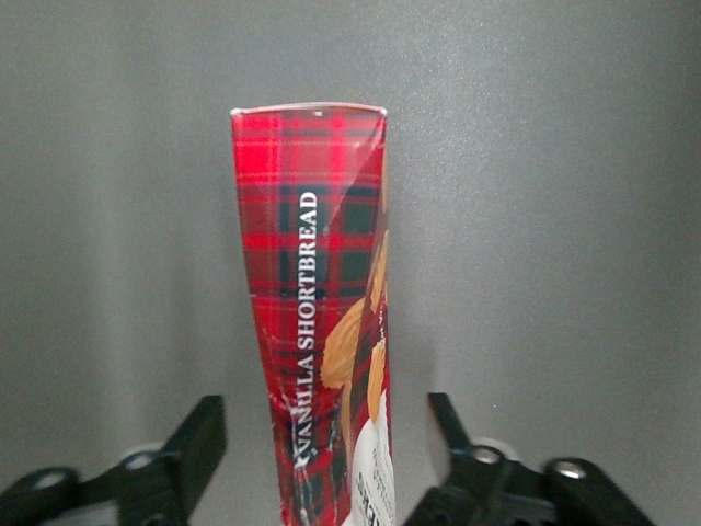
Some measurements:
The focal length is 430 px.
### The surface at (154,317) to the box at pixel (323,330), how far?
around 0.146 m

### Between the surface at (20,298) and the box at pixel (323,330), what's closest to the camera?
the box at pixel (323,330)

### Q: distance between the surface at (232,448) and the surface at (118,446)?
around 0.063 m

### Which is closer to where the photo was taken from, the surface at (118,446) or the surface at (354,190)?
the surface at (354,190)

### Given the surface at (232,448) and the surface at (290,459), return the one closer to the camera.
the surface at (290,459)

